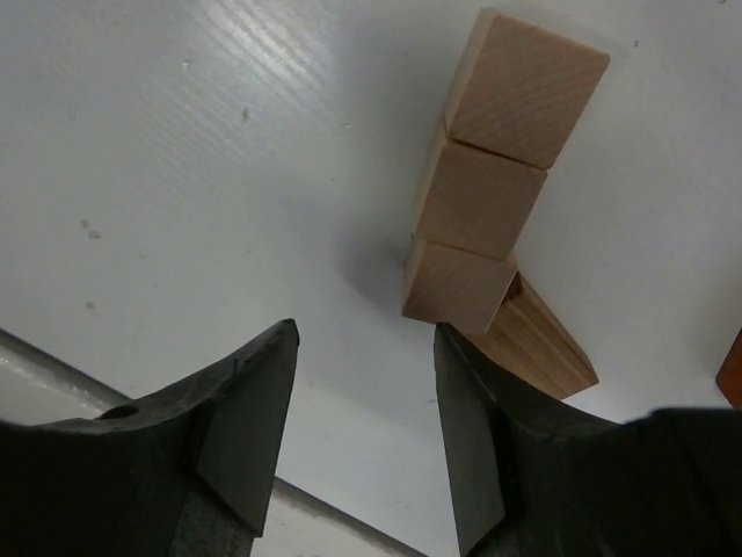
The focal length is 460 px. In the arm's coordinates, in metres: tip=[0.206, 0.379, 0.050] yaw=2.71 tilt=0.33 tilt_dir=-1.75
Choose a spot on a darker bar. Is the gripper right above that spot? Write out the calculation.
Darker bar: at (536, 345)
Going straight down, the gripper lands at: (375, 273)
Offset right in the picture ≈ 0.064 m
Offset up in the picture ≈ -0.021 m
Picture right, in the arm's axes = (cos(yaw), sin(yaw)) = (cos(2.71), sin(2.71)) = (-0.908, 0.418)
Picture up, in the arm's axes = (-sin(yaw), cos(yaw)) = (-0.418, -0.908)
Move = offset right × picture right + offset up × picture up = 0.064 × (-0.908, 0.418) + (-0.021) × (-0.418, -0.908) = (-0.049, 0.046) m
Goal = tip + move = (0.206, 0.379) + (-0.049, 0.046) = (0.157, 0.425) m
Distance to move = √((-0.049)² + 0.046²) = 0.067 m
Lined up (within 0.02 m)? 0.067 ≥ 0.02, so no
